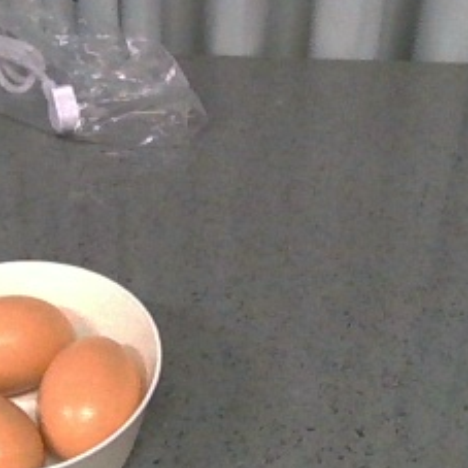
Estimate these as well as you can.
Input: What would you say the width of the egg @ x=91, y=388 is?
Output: 48 mm
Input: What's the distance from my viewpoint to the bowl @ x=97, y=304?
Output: 368 mm
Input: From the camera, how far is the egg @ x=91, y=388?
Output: 315 mm
